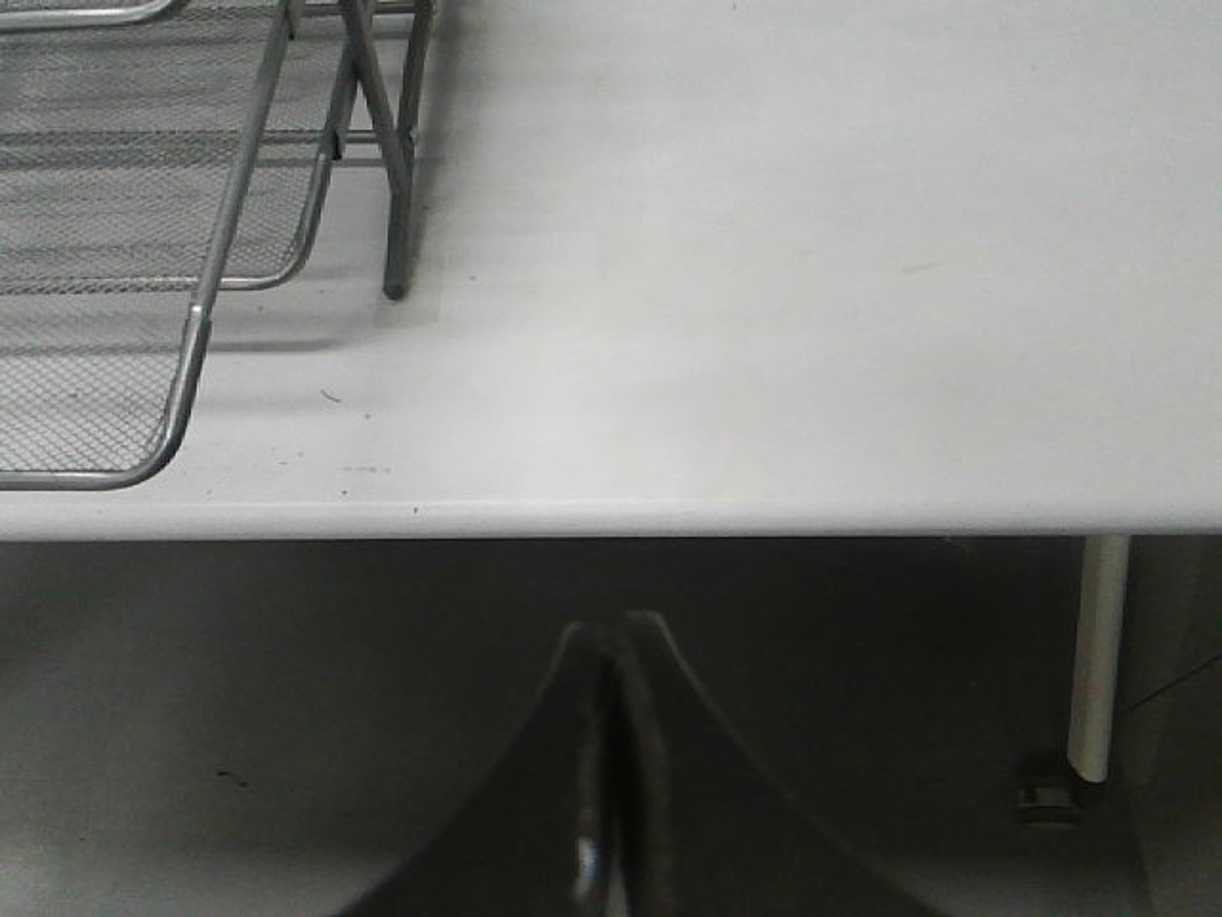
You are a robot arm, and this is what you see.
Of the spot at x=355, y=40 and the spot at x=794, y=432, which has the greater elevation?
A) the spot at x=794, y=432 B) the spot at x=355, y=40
B) the spot at x=355, y=40
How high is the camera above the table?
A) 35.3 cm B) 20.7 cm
A) 35.3 cm
